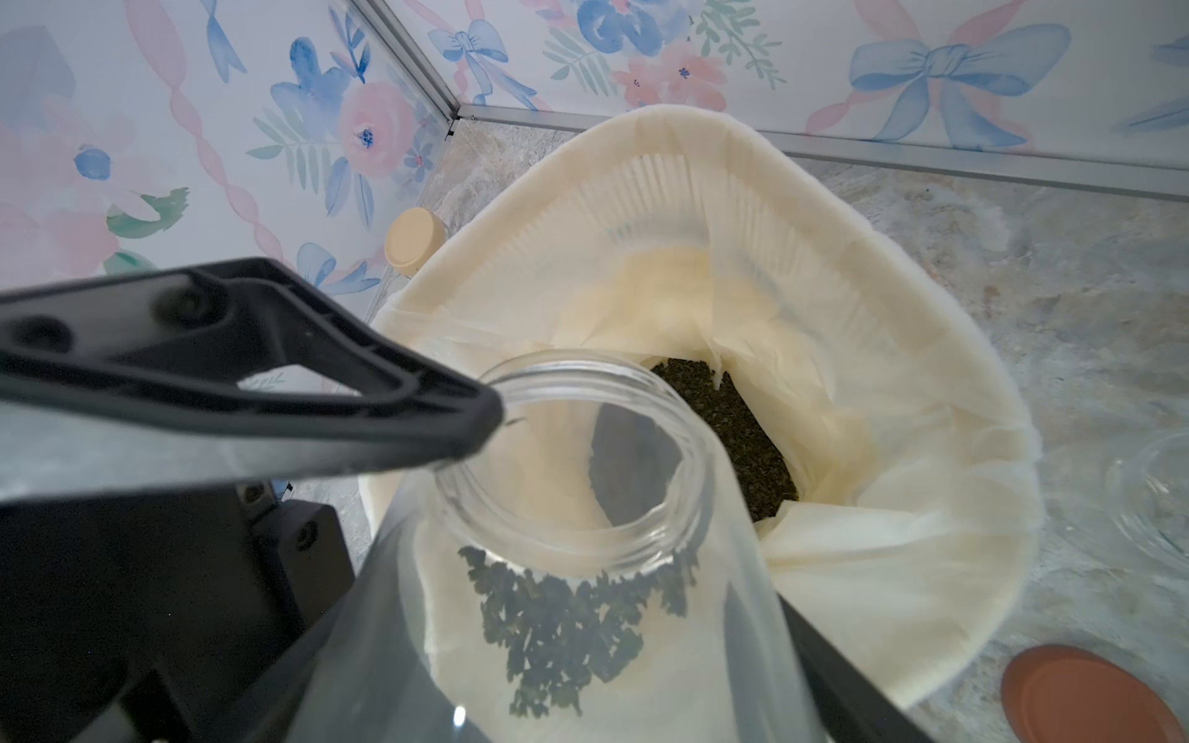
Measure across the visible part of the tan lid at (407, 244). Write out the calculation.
Actual span ≈ 8.2 cm
Opposite edges: (390, 263), (435, 215)
Span in pixels = √((435 − 390)² + (263 − 215)²) = 66 px
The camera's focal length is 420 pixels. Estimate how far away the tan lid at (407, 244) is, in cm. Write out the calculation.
Distance = focal length × actual span ÷ span in pixels = 420 × 8.2 ÷ 66 = 52.2 cm
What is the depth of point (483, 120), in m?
0.711
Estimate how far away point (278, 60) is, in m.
0.549
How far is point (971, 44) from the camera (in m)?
0.349
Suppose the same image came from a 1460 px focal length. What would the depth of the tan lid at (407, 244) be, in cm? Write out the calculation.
Distance = focal length × actual span ÷ span in pixels = 1460 × 8.2 ÷ 66 = 181.4 cm
